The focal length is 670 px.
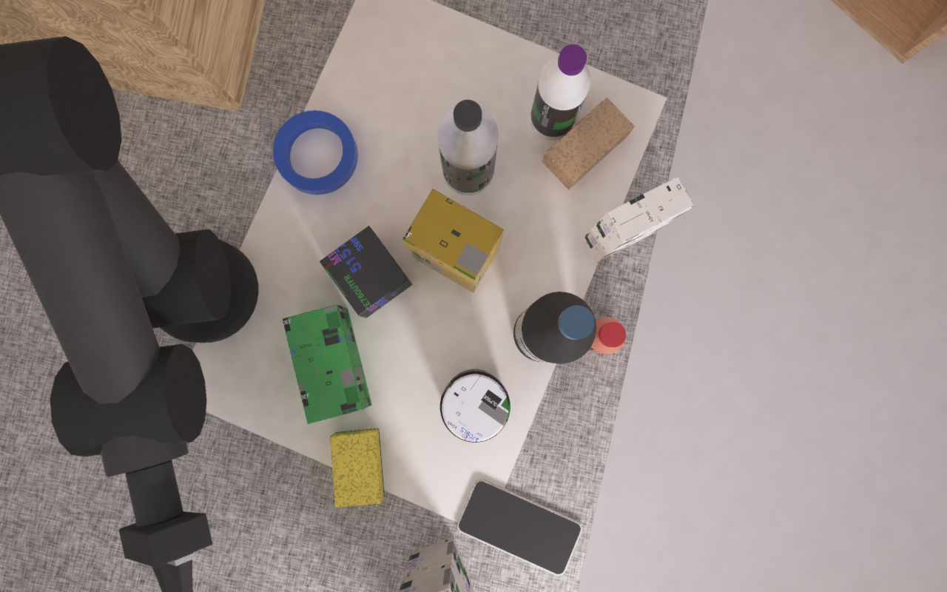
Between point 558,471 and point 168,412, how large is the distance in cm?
47.7

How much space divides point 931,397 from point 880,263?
0.342 m

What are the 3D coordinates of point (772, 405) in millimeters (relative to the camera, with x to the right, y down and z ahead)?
(717, 264, 1615)

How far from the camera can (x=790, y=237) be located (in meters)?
1.650

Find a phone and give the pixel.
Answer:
(519, 527)

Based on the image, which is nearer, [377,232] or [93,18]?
[93,18]

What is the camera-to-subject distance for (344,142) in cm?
89.0

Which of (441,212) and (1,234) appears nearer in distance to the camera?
(441,212)

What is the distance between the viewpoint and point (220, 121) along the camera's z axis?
91.6cm

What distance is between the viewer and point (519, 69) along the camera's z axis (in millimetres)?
924

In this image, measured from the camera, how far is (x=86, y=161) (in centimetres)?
52.8

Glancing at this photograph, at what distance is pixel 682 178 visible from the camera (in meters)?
1.663

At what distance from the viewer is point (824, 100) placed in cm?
168.1

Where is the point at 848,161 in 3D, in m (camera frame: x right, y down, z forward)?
(0.932, -0.333, 1.668)

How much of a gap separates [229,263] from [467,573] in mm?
501

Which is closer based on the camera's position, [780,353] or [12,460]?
[12,460]

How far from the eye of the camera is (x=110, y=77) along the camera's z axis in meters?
0.870

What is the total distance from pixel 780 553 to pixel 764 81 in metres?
1.151
